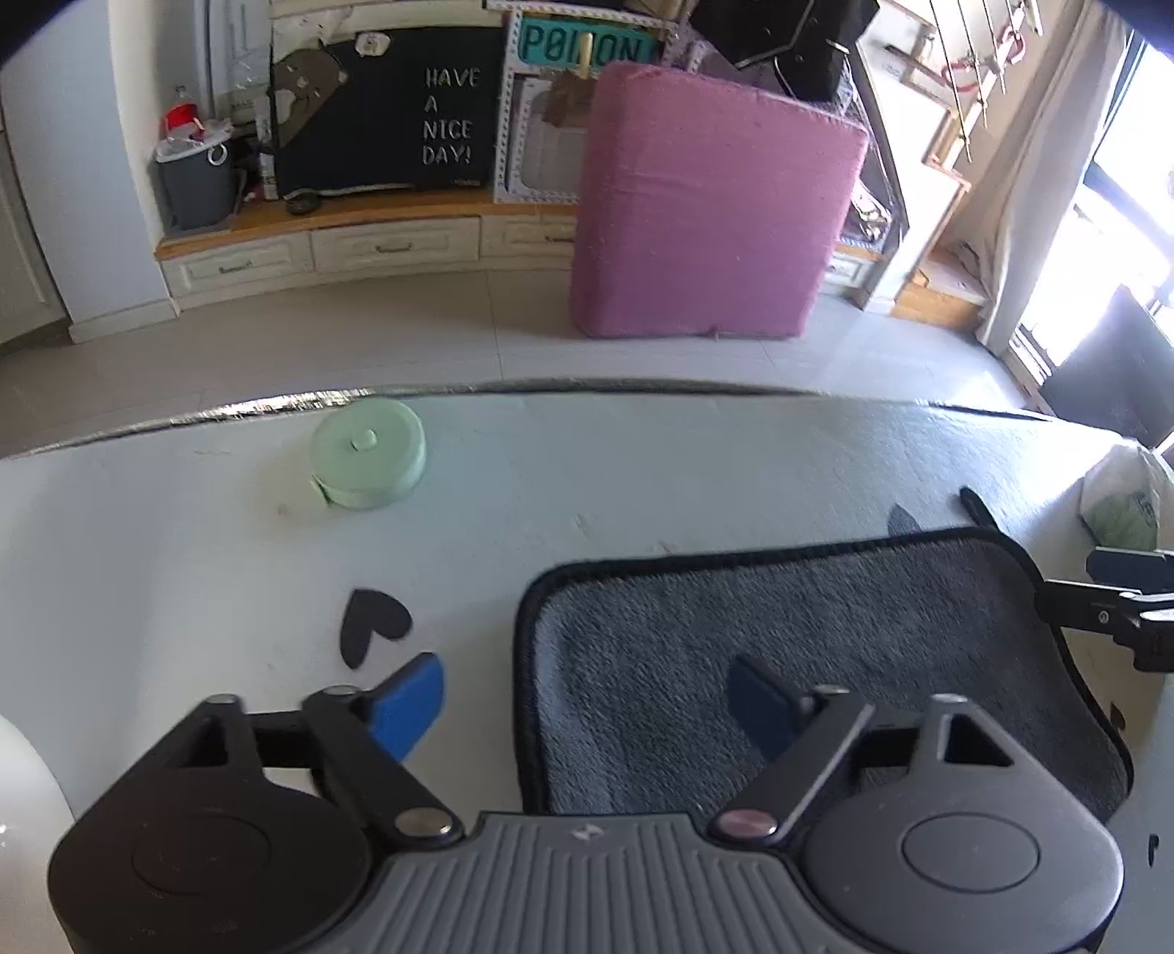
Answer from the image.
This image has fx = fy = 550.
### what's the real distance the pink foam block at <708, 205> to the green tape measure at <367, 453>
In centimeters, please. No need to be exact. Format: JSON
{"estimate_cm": 126}

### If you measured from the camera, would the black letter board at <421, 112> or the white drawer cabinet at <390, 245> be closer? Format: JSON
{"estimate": "black letter board"}

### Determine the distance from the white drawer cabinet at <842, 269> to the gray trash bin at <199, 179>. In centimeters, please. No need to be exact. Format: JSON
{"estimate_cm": 214}

